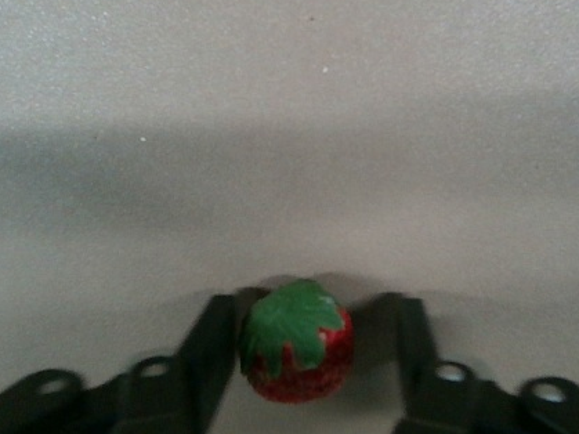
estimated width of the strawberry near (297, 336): 0.03 meters
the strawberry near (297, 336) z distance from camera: 0.13 meters
